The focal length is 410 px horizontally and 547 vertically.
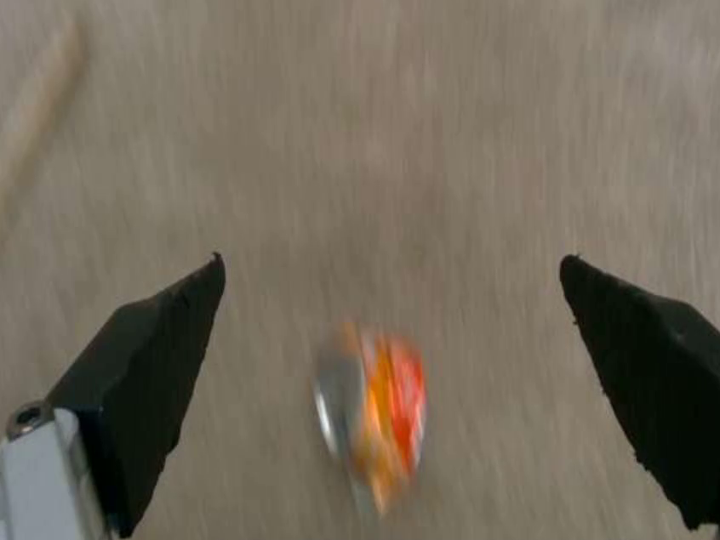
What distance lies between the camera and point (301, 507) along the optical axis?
254 mm

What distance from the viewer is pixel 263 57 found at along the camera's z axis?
33.9 cm

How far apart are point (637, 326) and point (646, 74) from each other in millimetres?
307

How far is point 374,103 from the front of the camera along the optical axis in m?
0.325

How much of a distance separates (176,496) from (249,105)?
21.7cm

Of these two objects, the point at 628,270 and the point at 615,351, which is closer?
the point at 615,351

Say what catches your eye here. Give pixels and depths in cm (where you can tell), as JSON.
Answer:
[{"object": "can", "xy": [374, 411]}, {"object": "thin wooden stick", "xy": [12, 165], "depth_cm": 31.9}]

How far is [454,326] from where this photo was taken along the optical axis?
279 millimetres

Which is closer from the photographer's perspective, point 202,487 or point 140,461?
point 140,461

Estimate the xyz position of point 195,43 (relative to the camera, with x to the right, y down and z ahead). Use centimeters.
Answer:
(-13.7, -14.1, 34.4)

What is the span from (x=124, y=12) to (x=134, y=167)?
117mm

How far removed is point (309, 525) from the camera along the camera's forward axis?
0.823 ft

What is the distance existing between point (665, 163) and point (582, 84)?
2.95 inches

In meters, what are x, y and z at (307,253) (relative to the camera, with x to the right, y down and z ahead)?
(-0.037, -0.009, 0.295)

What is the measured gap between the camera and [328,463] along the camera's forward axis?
0.259m

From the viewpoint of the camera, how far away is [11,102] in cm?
33.3

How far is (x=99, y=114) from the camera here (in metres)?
0.329
